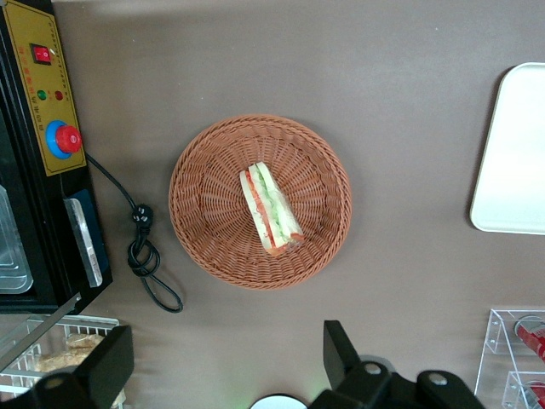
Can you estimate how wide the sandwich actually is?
5.7 centimetres
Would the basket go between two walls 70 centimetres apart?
yes
